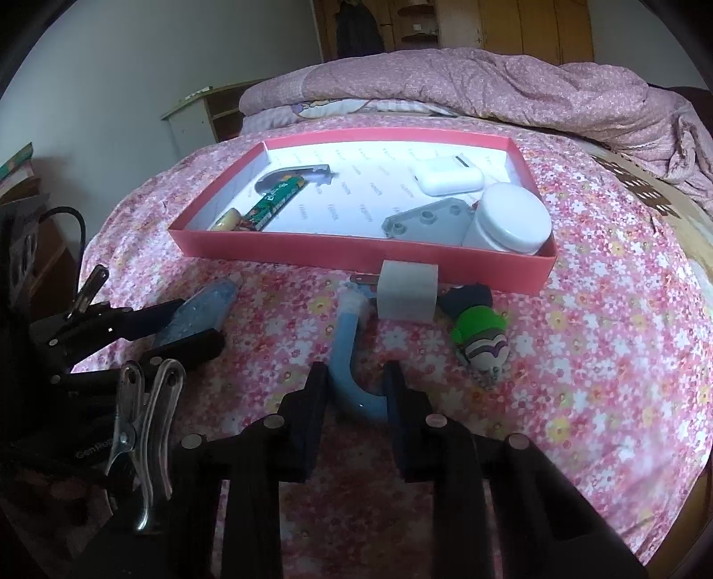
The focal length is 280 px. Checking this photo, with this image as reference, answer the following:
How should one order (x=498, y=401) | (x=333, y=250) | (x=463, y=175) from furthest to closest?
(x=463, y=175) → (x=333, y=250) → (x=498, y=401)

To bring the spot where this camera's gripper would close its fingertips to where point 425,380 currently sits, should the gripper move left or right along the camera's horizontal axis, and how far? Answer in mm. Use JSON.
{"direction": "right", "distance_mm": 31}

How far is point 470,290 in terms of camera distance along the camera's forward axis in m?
0.129

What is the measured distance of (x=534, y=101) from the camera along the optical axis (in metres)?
0.431

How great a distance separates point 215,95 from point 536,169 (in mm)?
1585

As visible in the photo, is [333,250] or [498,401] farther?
[333,250]

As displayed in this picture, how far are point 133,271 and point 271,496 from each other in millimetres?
299

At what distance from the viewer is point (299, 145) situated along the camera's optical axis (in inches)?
10.93

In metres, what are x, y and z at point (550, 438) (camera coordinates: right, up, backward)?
(0.088, -0.064, -0.091)

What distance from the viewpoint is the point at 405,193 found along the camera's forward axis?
211 mm

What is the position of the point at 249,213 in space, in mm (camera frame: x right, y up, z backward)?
(-92, 73, -212)

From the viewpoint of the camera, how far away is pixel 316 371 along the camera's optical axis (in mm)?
112

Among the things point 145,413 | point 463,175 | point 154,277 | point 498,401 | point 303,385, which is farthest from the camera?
point 154,277

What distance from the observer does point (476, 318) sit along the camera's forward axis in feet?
0.390

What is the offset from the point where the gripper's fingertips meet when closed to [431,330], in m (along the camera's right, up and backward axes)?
(0.037, 0.021, -0.008)

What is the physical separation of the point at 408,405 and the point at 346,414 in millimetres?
42

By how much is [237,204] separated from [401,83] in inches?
24.91

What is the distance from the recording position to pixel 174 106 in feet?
3.525

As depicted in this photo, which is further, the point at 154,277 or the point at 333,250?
the point at 154,277

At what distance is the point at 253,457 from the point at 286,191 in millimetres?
218

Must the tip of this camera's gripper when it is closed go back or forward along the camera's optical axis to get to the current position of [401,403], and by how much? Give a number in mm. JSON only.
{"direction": "back", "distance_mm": 40}

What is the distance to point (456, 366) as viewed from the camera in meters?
0.123

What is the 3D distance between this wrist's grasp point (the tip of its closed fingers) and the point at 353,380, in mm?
18

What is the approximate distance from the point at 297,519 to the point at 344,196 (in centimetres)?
22.5

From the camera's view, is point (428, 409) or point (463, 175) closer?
point (428, 409)

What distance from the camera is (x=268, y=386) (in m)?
0.132

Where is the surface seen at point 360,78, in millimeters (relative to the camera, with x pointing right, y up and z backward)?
(10, 634, -596)
